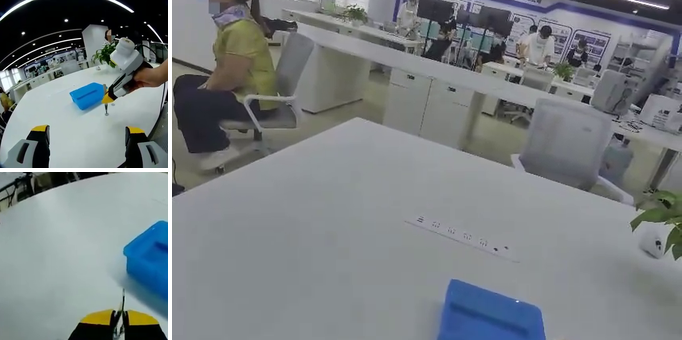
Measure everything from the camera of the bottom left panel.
Q: Please report the distance between the lens and the spot at (117, 281).
A: Depth: 21.4 cm.
Q: the camera and the spot at (33, 284) more than 10 cm apart? Answer yes or no.
A: yes
Q: Straight-line distance, the spot at (65, 337) to the spot at (45, 270)?
A: About 13.1 cm apart.
Q: Compute the depth of the spot at (65, 337) in camera coordinates.
A: Maybe 16.5 cm.
Q: I need the actual distance from the spot at (117, 281) to the spot at (129, 239), not the on-screen one.
A: That's roughly 11.4 cm.
Q: At what distance from the camera does the spot at (129, 239) appear?
A: 28.1 cm.
Q: From the viewpoint of this shot, is the spot at (87, 181) under 28 cm away? Answer yes or no.
A: no
Q: The spot at (33, 284) and the spot at (87, 181): distance?
A: 60.9 cm
